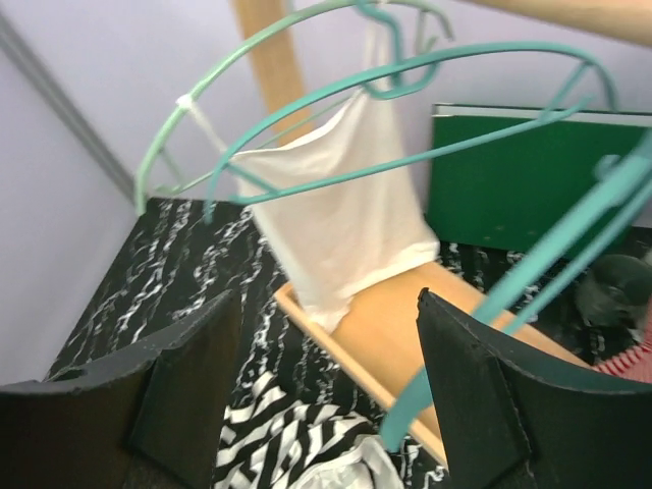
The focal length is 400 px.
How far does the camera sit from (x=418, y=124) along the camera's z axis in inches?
25.21

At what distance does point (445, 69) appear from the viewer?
1.825 feet

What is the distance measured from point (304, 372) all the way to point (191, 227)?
1.428ft

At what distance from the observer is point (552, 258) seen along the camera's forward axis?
0.21m

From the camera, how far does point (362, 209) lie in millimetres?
596

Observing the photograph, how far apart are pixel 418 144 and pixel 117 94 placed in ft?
1.78

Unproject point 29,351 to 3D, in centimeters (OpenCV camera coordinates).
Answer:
(-55.3, 18.9, 72.4)

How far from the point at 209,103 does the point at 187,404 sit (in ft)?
2.26

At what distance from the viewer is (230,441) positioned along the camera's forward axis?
0.58 m

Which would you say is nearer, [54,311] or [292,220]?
[292,220]

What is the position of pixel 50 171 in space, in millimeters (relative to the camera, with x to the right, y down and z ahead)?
(-523, -144, 737)

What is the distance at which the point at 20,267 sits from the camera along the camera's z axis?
69.8cm

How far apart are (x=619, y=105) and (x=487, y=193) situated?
0.679 ft

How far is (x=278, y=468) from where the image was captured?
1.739 feet

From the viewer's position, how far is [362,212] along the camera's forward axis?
60.2cm

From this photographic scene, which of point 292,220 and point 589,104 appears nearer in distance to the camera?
point 292,220

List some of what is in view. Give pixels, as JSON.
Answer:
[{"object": "hanger", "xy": [530, 275]}]

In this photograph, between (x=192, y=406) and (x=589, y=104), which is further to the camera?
(x=589, y=104)
